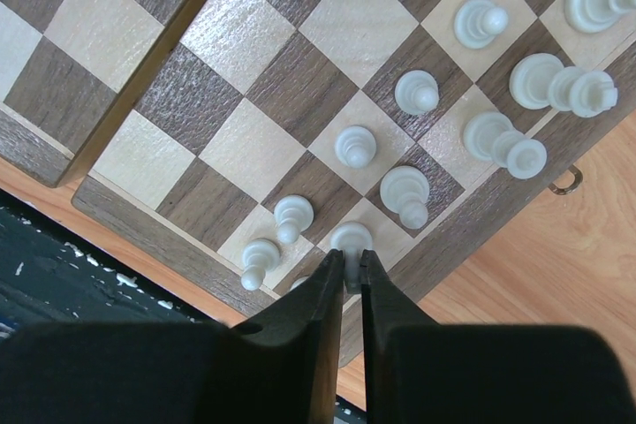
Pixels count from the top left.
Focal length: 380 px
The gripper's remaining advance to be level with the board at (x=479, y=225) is 2.0 centimetres.
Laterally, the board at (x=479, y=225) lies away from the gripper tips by 5.4 centimetres to the right.
